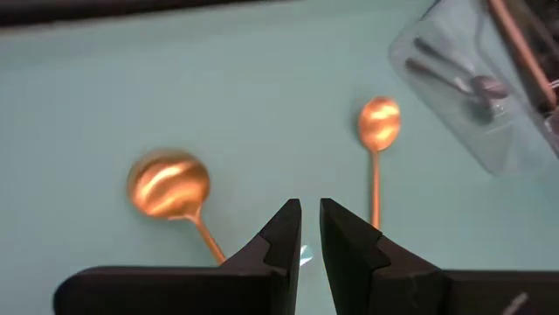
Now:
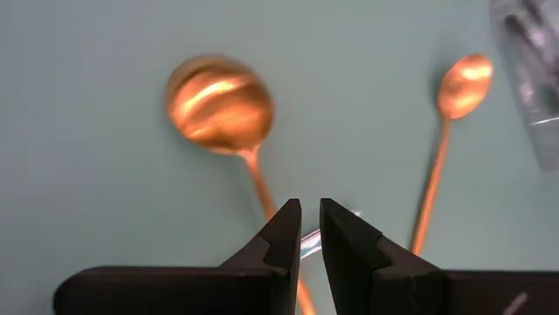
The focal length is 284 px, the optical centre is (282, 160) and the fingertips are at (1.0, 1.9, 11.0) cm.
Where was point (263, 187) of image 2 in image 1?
[210, 240]
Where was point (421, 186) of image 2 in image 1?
[366, 212]
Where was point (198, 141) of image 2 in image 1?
[156, 215]
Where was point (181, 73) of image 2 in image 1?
[137, 168]
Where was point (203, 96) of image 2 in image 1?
[155, 182]
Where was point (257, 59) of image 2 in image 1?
[199, 145]
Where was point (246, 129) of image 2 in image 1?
[191, 199]
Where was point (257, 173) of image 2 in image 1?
[203, 230]
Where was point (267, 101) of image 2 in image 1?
[206, 175]
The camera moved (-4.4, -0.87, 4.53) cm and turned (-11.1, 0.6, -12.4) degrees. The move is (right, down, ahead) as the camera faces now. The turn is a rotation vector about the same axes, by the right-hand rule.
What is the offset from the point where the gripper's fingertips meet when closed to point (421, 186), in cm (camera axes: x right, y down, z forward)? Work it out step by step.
In image 1: (366, 212)
Lens distortion: small
Without the rotation = (366, 212) rotated by (11.1, -0.6, 12.4) degrees = (354, 173)
Shift in x = 354 - 421 = -67 px
Pixels from centre = 354 - 282 = 72 px
Depth = (focal length * move right - pixels from centre * move ahead) / shift = (284 * (-4.4) - 72 * 4.53) / (-67) = (-1249.6 - 326.16) / (-67) = -1575.76 / (-67) = 23.5 cm
Right of the camera ~ 11.7 cm
Down from the camera ~ 2.2 cm
From the fingertips = (right, down, depth) - fingertips = (11.7, 2.2, 23.5) - (1.0, 1.9, 11.0) = (10.7, 0.3, 12.5) cm
Is that point where the fingertips would close? no
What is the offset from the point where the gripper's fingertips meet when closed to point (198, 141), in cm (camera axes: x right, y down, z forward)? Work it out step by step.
In image 1: (156, 215)
Lens distortion: small
Without the rotation = (156, 215) rotated by (11.1, -0.6, 12.4) degrees = (151, 131)
Shift in x = 151 - 198 = -47 px
Pixels from centre = 151 - 282 = -131 px
Depth = (focal length * move right - pixels from centre * move ahead) / shift = (284 * (-4.4) - (-131) * 4.53) / (-47) = (-1249.6 - (-593.43)) / (-47) = -656.17 / (-47) = 14.0 cm
Right of the camera = (x - centre x) * depth / focal length = (198 - 282) * 14.0 / 284 = -4.1 cm
Down from the camera = (y - centre y) * depth / focal length = (141 - 160) * 14.0 / 284 = -0.9 cm
From the fingertips = (right, down, depth) - fingertips = (-4.1, -0.9, 14.0) - (1.0, 1.9, 11.0) = (-5.1, -2.8, 3.0) cm
Is that point where the fingertips would close? no
